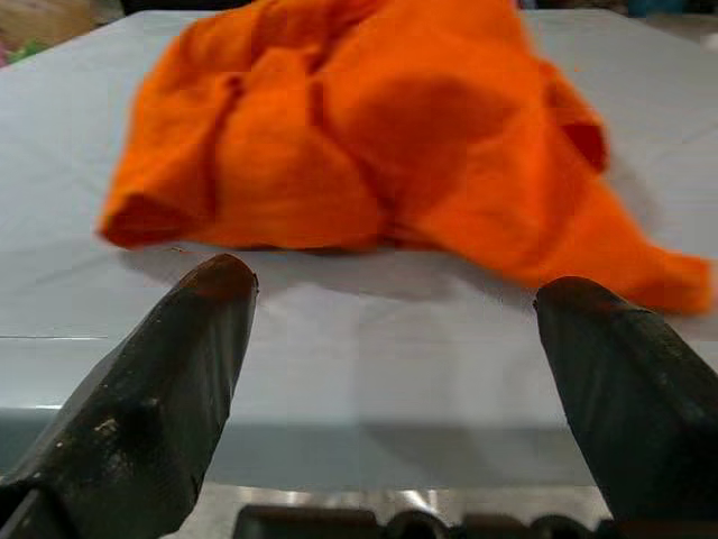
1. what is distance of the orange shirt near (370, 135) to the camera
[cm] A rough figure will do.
18
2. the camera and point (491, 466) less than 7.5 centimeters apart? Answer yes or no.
No
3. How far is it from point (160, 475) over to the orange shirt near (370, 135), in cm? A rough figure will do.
15
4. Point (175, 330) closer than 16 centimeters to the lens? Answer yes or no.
Yes
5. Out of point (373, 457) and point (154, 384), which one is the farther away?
point (373, 457)
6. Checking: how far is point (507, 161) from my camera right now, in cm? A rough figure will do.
17
